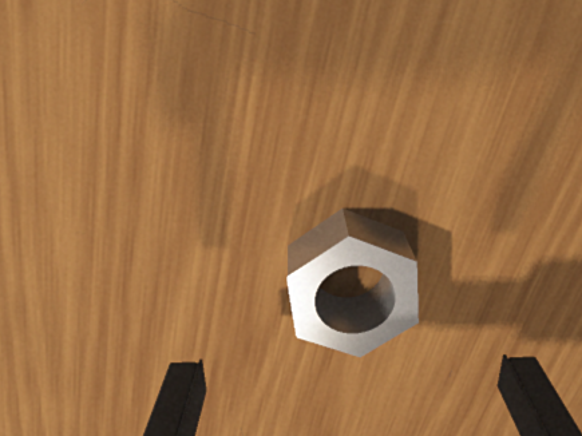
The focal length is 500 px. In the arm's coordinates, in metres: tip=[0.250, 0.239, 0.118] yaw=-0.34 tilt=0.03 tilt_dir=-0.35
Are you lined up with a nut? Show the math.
Nut: pixel (364, 310)
Where the gripper would land: (340, 295)
Error right in the picture ~ 0.007 m
Error up in the picture ~ 0.000 m
Picture right, in the arm's axes = (cos(yaw), sin(yaw)) = (cos(-0.34), sin(-0.34)) = (0.943, -0.333)
Picture up, in the arm's axes = (-sin(yaw), cos(yaw)) = (0.333, 0.943)
Move = error right * picture right + error up * picture up = 0.007 * (0.943, -0.333) + 0.000 * (0.333, 0.943) = (0.007, -0.002) m
Target = tip + move = (0.250, 0.239) + (0.007, -0.002) = (0.257, 0.237) m
Length of the move = sqrt(0.007**2 + (-0.002)**2) = 0.007 m
Lined up (within 0.02 m)? 0.007 < 0.02, so yes
